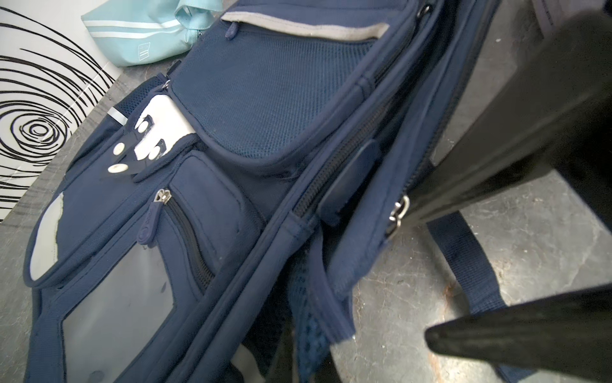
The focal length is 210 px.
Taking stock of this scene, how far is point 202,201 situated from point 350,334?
0.381ft

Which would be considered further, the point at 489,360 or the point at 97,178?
the point at 97,178

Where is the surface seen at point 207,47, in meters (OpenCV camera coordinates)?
(-0.104, -0.148, 0.231)

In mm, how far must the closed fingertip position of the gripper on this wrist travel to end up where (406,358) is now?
135

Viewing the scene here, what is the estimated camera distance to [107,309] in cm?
15.3

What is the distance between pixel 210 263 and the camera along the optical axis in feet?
0.384

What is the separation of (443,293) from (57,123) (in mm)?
631

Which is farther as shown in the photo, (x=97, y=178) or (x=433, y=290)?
(x=97, y=178)

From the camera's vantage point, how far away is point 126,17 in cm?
34.2

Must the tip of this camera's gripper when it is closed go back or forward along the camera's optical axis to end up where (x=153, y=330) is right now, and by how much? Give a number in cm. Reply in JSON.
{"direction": "forward", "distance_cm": 3.1}

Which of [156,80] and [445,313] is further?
[156,80]

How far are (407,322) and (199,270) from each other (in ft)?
0.552

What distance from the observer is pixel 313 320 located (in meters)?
0.070

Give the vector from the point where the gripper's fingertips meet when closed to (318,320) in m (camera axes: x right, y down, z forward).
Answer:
(0.005, -0.013, -0.025)

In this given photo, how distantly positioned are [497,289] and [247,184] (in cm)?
20.3

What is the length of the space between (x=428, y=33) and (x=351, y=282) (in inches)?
4.05

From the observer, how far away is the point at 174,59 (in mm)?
366

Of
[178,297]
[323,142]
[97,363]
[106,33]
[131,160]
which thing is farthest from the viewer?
[106,33]

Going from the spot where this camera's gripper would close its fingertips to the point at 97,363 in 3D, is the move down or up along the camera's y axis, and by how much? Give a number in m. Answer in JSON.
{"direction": "down", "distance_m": 0.054}

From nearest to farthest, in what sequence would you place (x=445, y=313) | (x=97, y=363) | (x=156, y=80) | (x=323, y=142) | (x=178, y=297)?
(x=323, y=142) → (x=178, y=297) → (x=97, y=363) → (x=445, y=313) → (x=156, y=80)

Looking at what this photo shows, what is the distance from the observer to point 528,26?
0.239 m

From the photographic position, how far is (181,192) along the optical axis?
0.512ft

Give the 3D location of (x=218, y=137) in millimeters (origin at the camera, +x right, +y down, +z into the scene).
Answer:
(-56, -35, 140)

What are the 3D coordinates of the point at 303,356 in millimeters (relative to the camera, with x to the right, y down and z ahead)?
(0, 46, 66)

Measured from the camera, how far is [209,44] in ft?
0.759

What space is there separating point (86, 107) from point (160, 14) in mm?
228

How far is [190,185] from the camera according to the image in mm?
154
